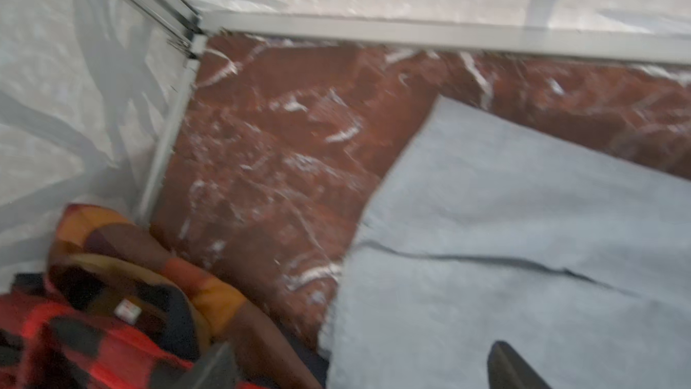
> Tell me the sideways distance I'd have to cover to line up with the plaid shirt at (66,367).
19.3 cm to the left.
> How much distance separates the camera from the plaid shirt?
Around 22.9 cm.
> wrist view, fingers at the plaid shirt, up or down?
Down.
